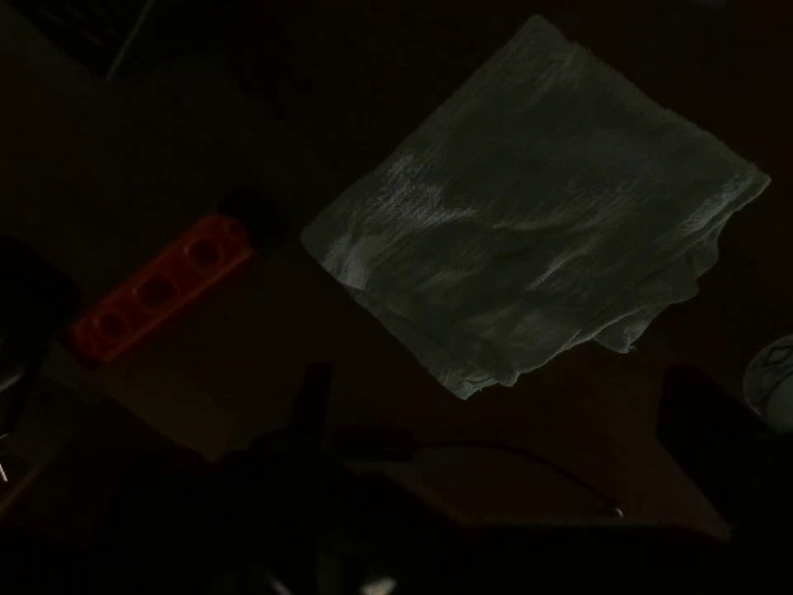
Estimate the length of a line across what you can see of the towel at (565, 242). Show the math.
True span ≈ 19.6 cm
Endpoints: (436, 110), (647, 325)
Apparent span = √((647 - 436)² + (325 - 110)²) = 301 px
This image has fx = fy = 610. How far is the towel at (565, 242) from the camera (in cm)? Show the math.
Distance from the camera = focal length · true span / apparent span = 610 · 19.6 / 301 = 39.7 cm
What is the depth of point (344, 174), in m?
0.41
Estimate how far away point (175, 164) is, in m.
0.43
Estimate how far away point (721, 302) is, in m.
0.41
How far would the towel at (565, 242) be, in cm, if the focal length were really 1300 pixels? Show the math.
Distance from the camera = focal length · true span / apparent span = 1300 · 19.6 / 301 = 84.7 cm
